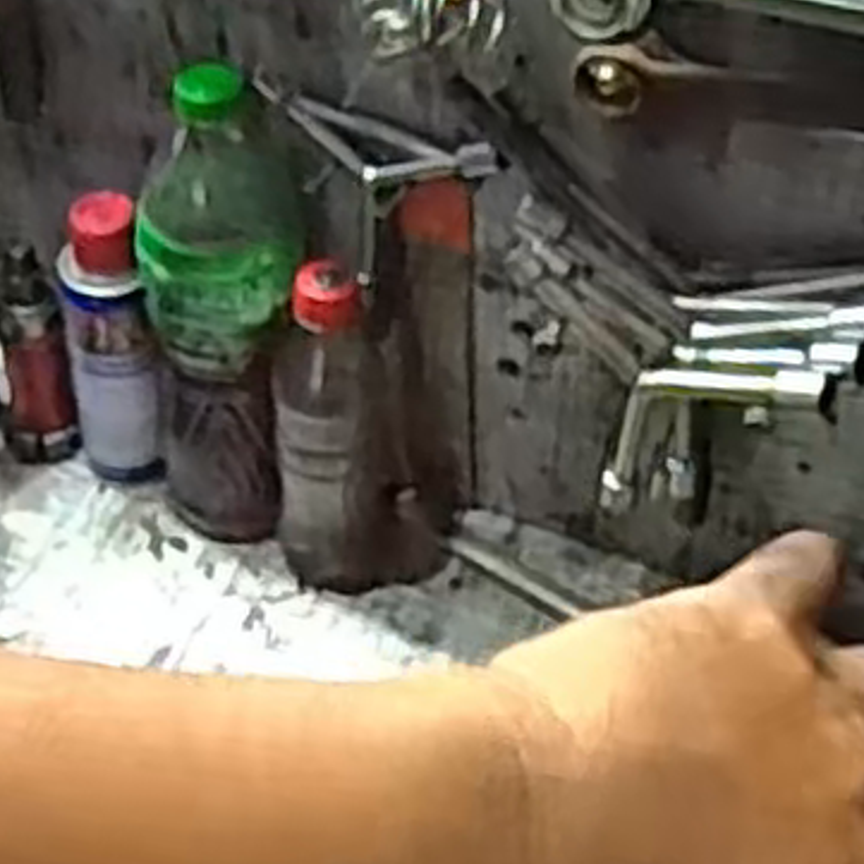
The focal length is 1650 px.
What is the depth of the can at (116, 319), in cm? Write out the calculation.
Edges: (88, 192), (132, 484)
Physical size ≈ 15.4 cm
Apparent size = √((132 − 88)² + (484 − 192)²) = 295 px
Distance from the camera = focal length × physical size / apparent size = 1650 × 15.4 / 295 = 86.1 cm
